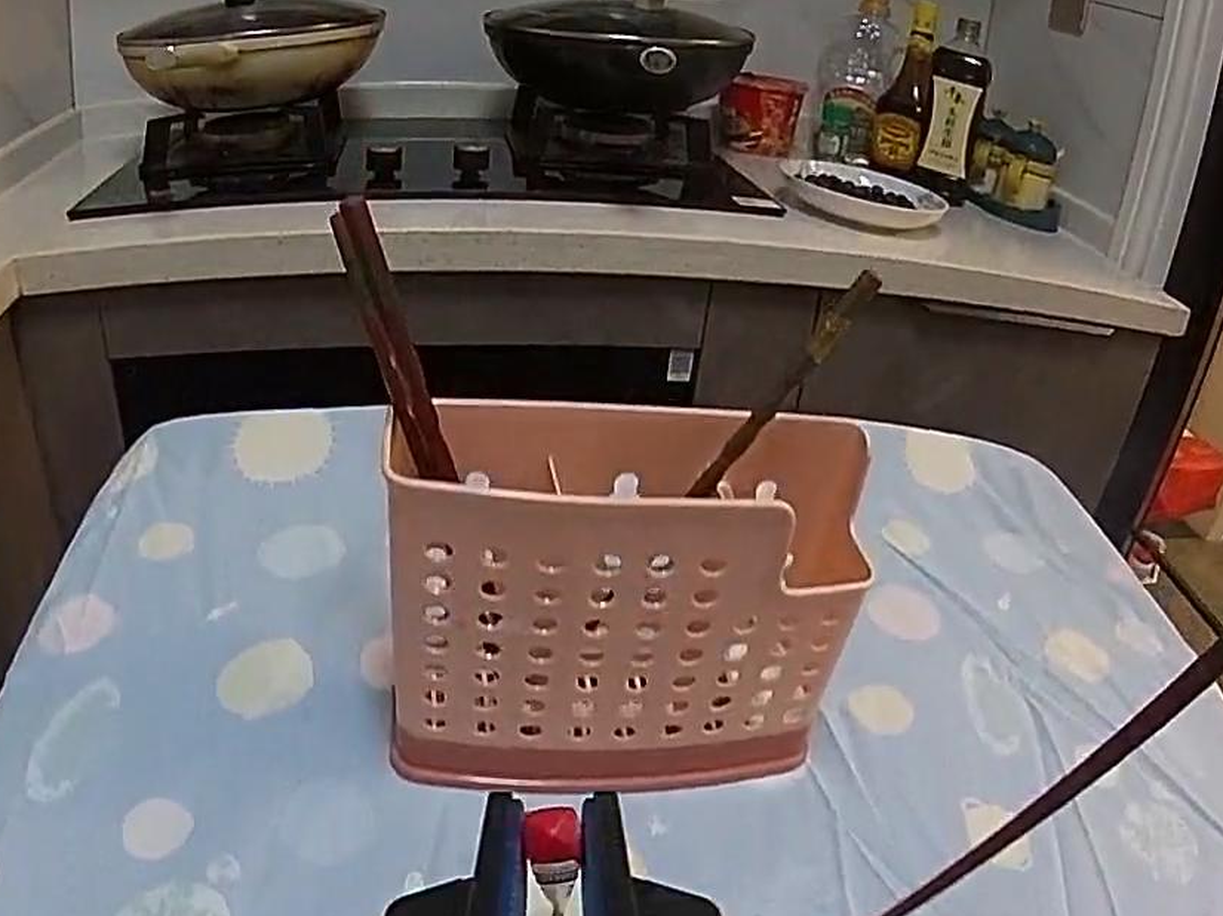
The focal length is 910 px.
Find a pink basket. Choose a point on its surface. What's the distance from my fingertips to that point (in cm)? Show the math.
Where the fingertips would meet: pixel (549, 816), depth ≈ 13.1 cm
Pink basket: pixel (626, 612), depth ≈ 32.0 cm
Forward = object depth − fingertip depth = 32.0 − 13.1 = 18.9 cm
Right of the fingertips ≈ 2.7 cm
Down from the fingertips ≈ -2.3 cm
Distance = √(forward² + right² + down²) = √(18.9² + 2.7² + (-2.3)²) = 19.2 cm
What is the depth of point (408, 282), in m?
0.81
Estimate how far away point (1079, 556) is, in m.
0.56
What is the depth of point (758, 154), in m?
1.16
